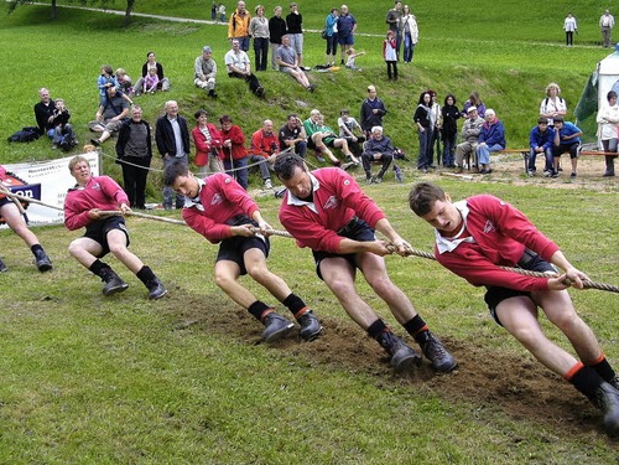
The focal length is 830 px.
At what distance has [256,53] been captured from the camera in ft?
75.3

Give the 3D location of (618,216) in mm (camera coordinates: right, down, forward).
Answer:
(4678, -244, 12572)

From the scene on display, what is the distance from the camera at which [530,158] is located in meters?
18.2

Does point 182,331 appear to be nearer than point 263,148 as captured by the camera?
Yes

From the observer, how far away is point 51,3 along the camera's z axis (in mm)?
59937

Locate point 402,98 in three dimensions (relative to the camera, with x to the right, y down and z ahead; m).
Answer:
(2.73, -3.90, 24.34)

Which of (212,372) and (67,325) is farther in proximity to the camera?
(67,325)

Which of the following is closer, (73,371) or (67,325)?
(73,371)

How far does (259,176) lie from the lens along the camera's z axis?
1869cm

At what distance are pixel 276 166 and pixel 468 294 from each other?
2908mm

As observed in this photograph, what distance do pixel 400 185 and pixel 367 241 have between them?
10.6m

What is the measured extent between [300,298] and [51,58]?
85.5ft

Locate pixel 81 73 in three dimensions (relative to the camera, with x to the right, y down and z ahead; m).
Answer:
(-7.52, -5.22, 27.58)

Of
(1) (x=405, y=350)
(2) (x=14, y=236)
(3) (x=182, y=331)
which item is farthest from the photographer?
(2) (x=14, y=236)

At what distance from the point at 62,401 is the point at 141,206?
1003 cm

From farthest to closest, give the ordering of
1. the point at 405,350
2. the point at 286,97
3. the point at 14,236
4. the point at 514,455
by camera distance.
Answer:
the point at 286,97 > the point at 14,236 > the point at 405,350 > the point at 514,455

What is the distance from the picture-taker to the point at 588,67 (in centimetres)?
3152

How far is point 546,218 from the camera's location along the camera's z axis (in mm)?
12628

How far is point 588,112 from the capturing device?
23.3 meters

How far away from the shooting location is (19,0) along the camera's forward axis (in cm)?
5900

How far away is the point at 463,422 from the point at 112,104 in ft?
49.7

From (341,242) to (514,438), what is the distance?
2.19 metres

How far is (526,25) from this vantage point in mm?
45796
